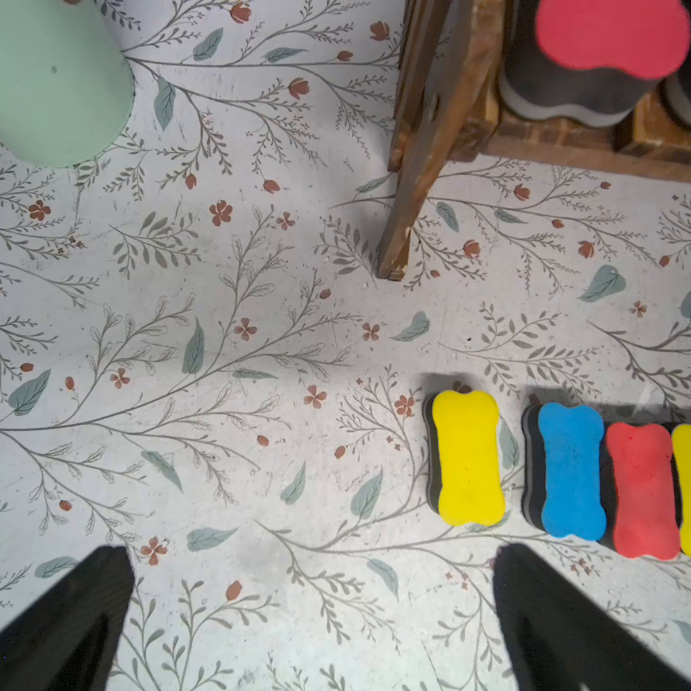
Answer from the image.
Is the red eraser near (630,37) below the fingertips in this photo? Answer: no
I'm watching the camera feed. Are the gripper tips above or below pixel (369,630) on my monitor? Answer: above
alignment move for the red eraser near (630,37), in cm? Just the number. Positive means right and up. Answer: [7.9, 10.8]
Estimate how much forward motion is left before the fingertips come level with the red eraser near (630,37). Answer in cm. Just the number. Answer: 5.4
